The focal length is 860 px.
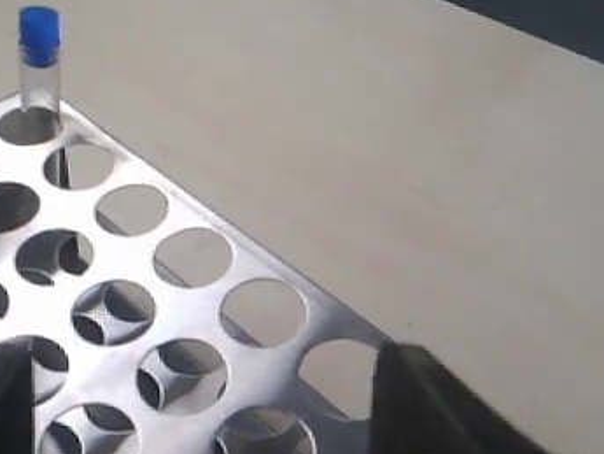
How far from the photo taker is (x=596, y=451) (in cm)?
28.9

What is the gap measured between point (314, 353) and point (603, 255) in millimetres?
126

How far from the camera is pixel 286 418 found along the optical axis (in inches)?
7.62

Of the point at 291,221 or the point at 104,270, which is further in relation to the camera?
the point at 291,221

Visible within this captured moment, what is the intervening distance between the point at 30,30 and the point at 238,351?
4.48 inches

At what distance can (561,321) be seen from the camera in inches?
12.94

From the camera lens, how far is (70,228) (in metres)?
0.231

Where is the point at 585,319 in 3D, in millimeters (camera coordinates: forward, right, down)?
(329, 101, 33)

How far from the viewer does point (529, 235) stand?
14.21 inches

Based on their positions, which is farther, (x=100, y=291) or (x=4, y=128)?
(x=4, y=128)

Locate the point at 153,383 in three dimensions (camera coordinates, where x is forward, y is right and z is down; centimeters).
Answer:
(22.5, -3.9, 4.1)

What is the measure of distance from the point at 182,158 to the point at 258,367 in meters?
0.203

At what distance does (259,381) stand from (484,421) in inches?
4.03

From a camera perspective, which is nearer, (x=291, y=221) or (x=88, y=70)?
(x=291, y=221)

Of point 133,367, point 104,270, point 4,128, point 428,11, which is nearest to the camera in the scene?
point 133,367

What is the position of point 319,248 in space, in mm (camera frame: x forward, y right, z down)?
(349, 7, 8)

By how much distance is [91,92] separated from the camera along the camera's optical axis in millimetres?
424

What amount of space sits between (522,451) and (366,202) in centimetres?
28.0

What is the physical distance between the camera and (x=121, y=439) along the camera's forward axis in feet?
0.618

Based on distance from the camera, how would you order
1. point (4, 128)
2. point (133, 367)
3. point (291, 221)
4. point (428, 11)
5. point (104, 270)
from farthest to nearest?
point (428, 11) → point (291, 221) → point (4, 128) → point (104, 270) → point (133, 367)

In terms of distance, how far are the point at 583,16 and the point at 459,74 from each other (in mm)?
402

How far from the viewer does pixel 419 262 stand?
1.137 feet

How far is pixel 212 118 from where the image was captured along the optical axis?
16.15 inches
